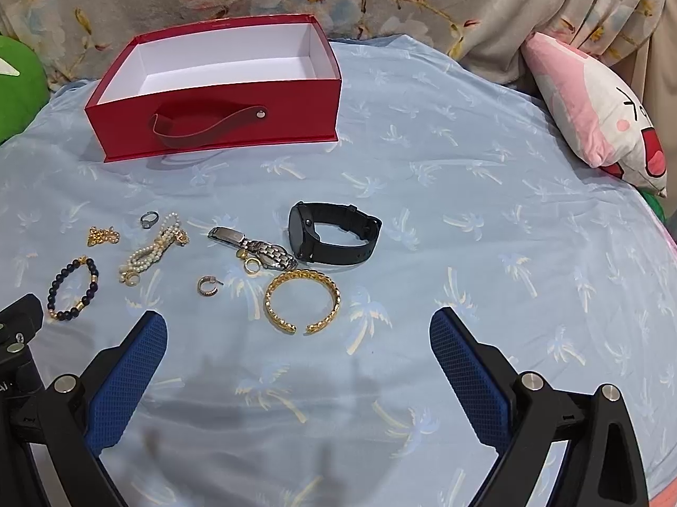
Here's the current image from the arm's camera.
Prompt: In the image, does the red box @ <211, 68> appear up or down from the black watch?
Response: up

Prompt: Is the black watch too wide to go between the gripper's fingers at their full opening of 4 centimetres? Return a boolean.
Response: true

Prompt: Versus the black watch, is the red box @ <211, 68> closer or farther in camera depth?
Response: farther

